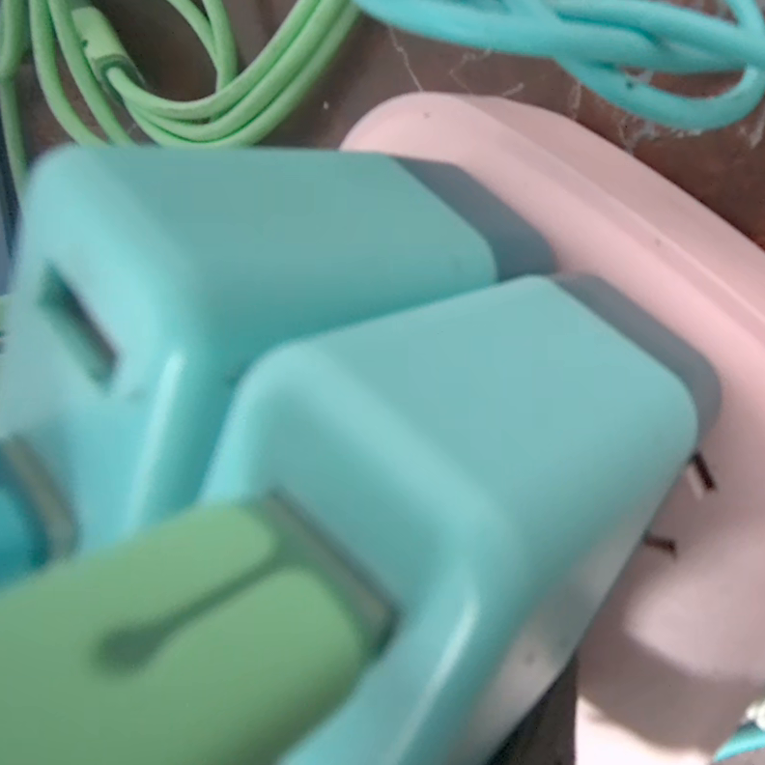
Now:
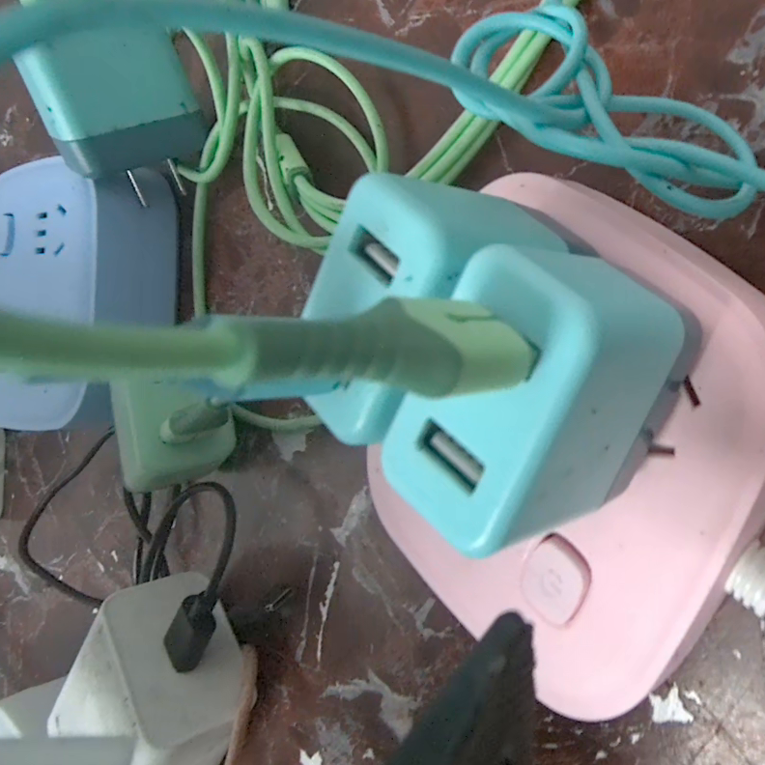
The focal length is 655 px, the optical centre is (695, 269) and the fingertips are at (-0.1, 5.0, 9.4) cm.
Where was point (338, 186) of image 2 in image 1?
[168, 83]
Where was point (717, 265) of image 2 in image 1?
[710, 222]
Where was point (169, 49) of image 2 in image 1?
out of view
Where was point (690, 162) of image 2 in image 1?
[660, 36]
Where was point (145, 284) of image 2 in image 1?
out of view
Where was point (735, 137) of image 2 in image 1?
out of view
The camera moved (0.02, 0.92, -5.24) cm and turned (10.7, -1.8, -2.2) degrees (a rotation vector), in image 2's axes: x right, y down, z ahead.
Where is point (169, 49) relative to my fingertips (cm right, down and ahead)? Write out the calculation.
Same point in image 1: out of view, so can't triangulate
Depth ~ 23.6 cm
Right of the camera ~ -19.0 cm
Down from the camera ~ -7.5 cm
From the fingertips = (right, down, depth) - fingertips = (-19.0, -7.5, 23.6) - (-0.1, 5.0, 9.4) = (-18.9, -12.5, 14.2) cm
Would closing now pinch that exact spot? no
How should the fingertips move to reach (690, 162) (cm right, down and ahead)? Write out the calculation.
Same point in image 1: (660, 36)
Lens distortion: small
With the camera's turn undone = (660, 36) rotated by (-10.7, 1.8, 2.2) degrees = (688, 166)
Parallax in y = 166 - 162 = 4 px, too small to triangulate
Depth ~ 13.6 cm
Right of the camera = (x - centre x) * depth / focal length = (690 - 695) * 13.6 / 655 = -0.1 cm
Down from the camera = (y - centre y) * depth / focal length = (162 - 269) * 13.6 / 655 = -2.2 cm
From the fingertips = (right, down, depth) - fingertips = (-0.1, -2.2, 13.6) - (-0.1, 5.0, 9.4) = (0.0, -7.2, 4.2) cm
Would closing now pinch that exact spot? no
